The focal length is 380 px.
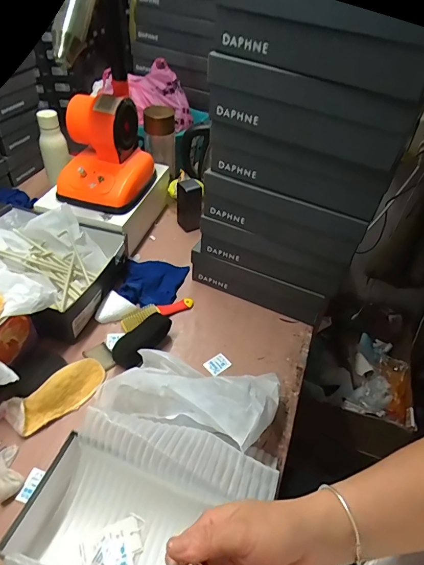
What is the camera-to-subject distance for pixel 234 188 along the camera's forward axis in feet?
2.219

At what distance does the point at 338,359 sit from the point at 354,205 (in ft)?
2.523

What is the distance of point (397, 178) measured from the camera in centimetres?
97.2

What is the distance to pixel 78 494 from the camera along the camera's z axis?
1.773 feet

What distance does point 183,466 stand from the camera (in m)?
0.499

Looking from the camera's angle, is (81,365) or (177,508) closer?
(177,508)

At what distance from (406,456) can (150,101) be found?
3.564ft

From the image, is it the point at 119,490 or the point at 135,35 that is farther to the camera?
the point at 135,35

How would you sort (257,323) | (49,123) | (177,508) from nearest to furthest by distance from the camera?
(177,508)
(257,323)
(49,123)

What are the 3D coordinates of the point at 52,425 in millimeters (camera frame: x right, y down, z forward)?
(-267, 240, 633)

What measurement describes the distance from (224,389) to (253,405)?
0.168 ft

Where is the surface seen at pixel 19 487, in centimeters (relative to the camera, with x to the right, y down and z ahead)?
(-28.2, 30.0, 55.6)

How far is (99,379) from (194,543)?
0.461 meters

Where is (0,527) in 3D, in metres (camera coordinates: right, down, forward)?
(-0.297, 0.344, 0.532)

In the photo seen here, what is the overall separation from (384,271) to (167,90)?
2.767 ft

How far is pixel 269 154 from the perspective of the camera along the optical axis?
616mm

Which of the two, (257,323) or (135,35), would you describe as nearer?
(257,323)

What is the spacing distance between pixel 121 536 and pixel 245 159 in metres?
0.605

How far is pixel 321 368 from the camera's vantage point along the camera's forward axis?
4.207ft

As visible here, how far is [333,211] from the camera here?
62.0cm

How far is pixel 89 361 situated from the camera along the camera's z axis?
69.0cm

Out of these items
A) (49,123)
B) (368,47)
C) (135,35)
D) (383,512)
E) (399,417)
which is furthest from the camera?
(135,35)

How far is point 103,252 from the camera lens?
34.37 inches
